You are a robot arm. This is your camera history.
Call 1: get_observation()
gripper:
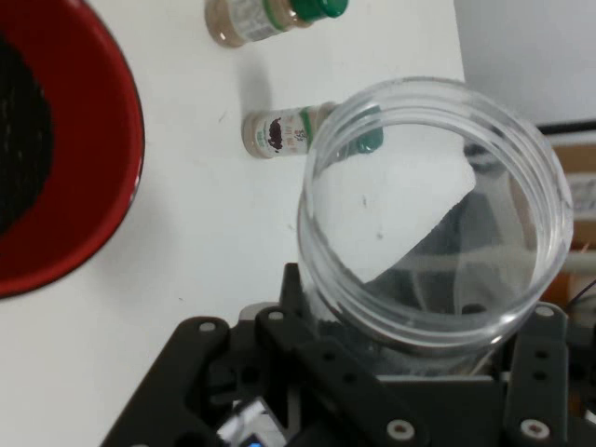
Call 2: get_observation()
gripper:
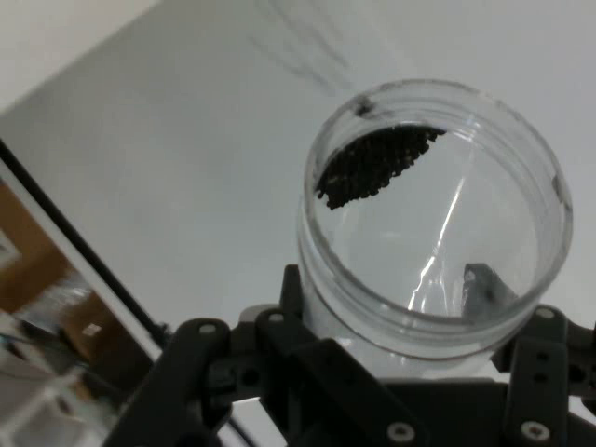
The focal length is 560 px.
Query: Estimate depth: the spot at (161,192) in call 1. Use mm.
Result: 376 millimetres.
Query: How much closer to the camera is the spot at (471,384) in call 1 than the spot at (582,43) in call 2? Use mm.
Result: 686 millimetres.
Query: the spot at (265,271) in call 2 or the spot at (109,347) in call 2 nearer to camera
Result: The spot at (265,271) in call 2.
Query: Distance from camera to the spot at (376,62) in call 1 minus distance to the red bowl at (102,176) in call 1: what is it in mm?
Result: 295 millimetres.
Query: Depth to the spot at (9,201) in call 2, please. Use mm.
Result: 1151 millimetres.
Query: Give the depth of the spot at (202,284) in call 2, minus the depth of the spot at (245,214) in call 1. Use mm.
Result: 608 millimetres.
